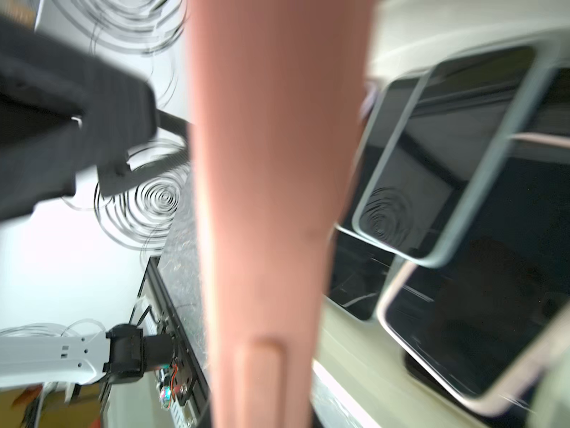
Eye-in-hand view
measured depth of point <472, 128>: 19.3 centimeters.
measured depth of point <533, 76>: 17.7 centimeters.
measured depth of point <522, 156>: 16.8 centimeters.
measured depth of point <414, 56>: 24.6 centimeters.
